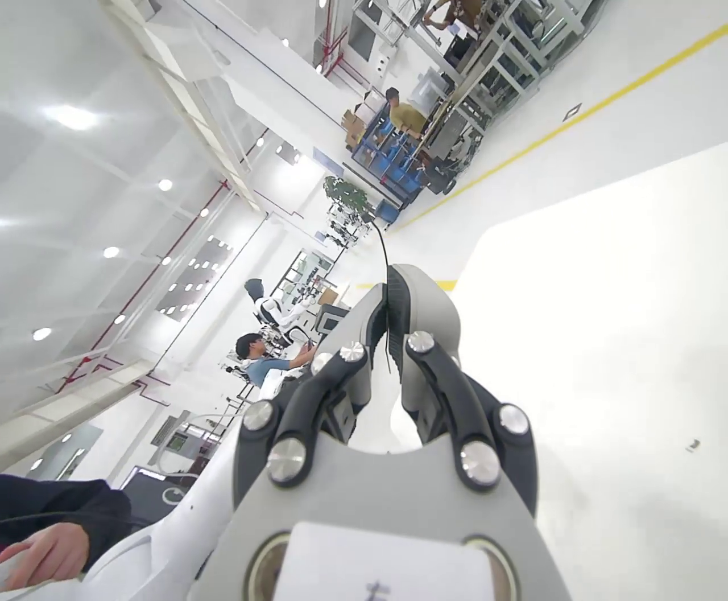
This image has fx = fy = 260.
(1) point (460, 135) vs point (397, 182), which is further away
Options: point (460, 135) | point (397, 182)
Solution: point (397, 182)
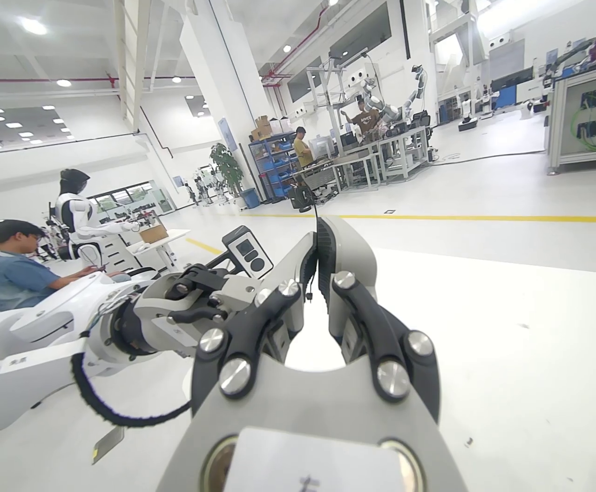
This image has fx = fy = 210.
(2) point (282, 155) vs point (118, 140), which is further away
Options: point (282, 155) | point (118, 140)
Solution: point (118, 140)
